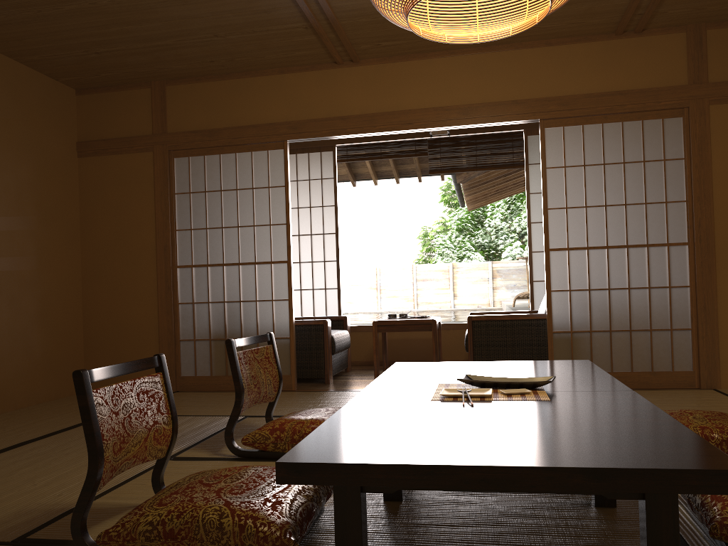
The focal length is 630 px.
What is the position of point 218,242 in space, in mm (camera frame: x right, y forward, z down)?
(-2032, 8810, -608)

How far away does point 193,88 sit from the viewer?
16.5 ft

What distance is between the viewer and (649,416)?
180 cm

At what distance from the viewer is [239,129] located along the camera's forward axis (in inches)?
194

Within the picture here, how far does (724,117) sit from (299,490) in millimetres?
3969

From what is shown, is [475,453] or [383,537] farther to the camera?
[383,537]

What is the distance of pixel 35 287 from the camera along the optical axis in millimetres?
4675

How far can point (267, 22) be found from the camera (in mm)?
4058

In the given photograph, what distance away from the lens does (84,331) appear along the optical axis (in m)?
5.20

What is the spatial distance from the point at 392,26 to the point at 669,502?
3.60 metres

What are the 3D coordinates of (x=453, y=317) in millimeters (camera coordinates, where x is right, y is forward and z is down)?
(1264, 8931, 451)

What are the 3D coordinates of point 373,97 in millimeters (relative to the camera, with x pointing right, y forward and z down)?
(72, 4750, -1416)

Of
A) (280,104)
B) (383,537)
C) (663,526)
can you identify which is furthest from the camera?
(280,104)

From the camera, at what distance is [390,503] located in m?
2.19

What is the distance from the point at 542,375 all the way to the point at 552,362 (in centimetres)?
50

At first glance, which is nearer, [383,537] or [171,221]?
[383,537]

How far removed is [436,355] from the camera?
520 cm

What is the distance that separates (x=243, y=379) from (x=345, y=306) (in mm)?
9795

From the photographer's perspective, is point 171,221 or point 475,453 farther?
point 171,221

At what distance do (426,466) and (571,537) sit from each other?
0.75 metres

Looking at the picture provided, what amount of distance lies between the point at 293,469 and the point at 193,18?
342 cm

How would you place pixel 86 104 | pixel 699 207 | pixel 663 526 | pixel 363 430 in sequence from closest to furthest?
pixel 663 526 < pixel 363 430 < pixel 699 207 < pixel 86 104

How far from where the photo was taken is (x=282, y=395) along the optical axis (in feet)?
15.3
